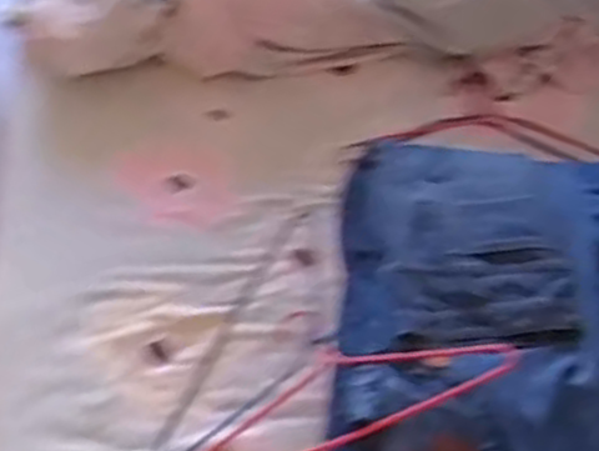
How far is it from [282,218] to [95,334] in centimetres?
28.3

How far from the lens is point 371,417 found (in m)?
1.035

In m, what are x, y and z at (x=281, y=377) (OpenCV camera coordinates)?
(-0.021, 0.181, 1.141)

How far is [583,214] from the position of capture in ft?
4.011

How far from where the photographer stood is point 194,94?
1.420m

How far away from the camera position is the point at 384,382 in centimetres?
106.9

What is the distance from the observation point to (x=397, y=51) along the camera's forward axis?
143.9cm

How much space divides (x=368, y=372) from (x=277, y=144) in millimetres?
438

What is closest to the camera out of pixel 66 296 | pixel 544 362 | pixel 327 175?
pixel 544 362

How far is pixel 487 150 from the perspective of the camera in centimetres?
132.1

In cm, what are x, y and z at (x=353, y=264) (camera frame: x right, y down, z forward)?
(7.0, 5.0, 122.9)

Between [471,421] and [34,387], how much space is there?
496 mm

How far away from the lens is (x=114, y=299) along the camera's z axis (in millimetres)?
1201

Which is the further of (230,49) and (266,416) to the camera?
(230,49)

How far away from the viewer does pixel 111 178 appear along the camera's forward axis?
4.553 feet

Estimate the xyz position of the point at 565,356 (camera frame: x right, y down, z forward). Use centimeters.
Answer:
(30.3, 14.9, 106.7)

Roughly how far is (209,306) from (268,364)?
110 mm

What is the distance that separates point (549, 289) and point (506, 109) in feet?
1.241

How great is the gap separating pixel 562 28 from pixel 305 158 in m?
0.448

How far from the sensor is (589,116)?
55.07 inches

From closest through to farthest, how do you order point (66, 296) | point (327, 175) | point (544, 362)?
point (544, 362) < point (66, 296) < point (327, 175)

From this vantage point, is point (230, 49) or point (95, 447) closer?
point (95, 447)
